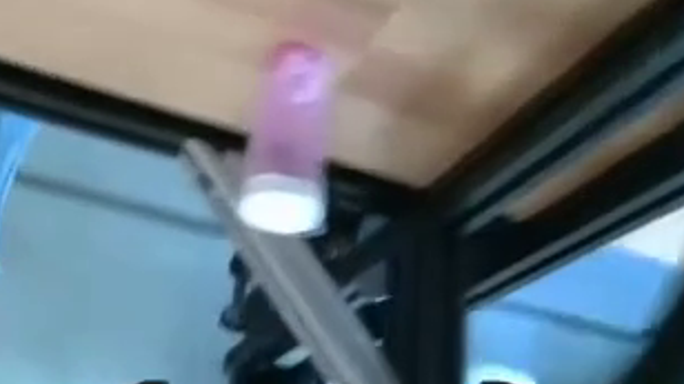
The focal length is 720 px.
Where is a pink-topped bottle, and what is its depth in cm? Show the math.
Location: (280, 192)
Edge pixels: (248, 136), (326, 140)
Size in pixels = √((326 − 248)² + (140 − 136)²) = 78 px
Physical size ≈ 2.6 cm
Depth = focal length × physical size ÷ size in pixels = 720 × 2.6 ÷ 78 = 24.0 cm
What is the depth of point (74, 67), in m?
0.284
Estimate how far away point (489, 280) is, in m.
0.329
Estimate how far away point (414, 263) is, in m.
0.311
